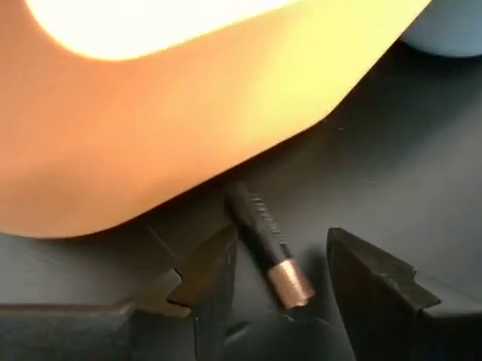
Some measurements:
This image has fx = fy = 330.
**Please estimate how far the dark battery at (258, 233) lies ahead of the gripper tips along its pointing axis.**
10 millimetres or so.

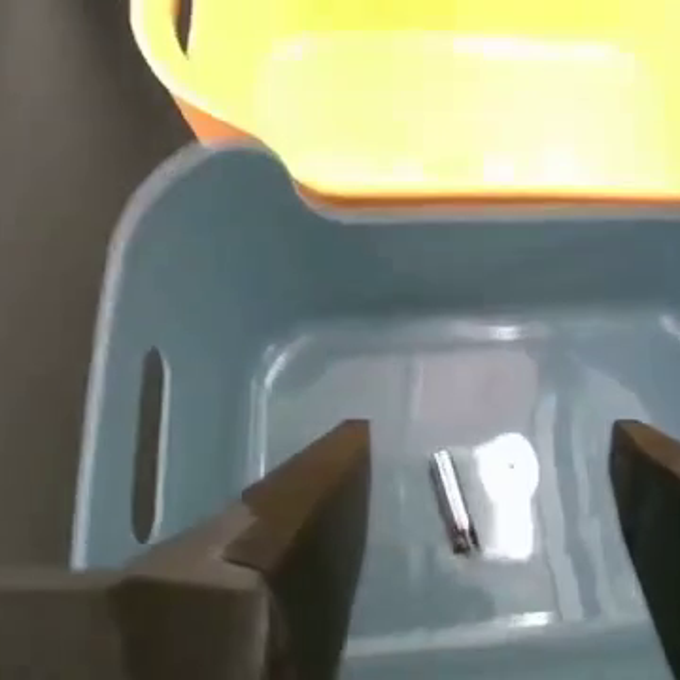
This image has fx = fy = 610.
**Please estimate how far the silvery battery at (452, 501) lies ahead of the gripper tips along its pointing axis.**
133 millimetres or so.

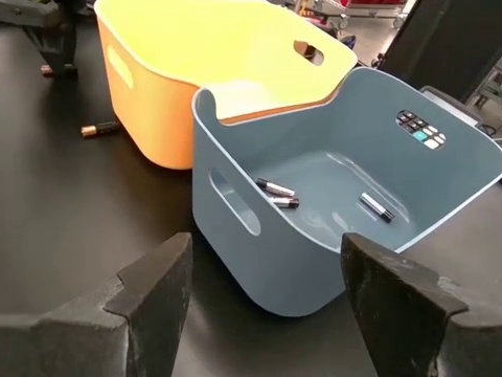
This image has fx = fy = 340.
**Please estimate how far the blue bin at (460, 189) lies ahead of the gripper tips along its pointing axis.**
227 millimetres or so.

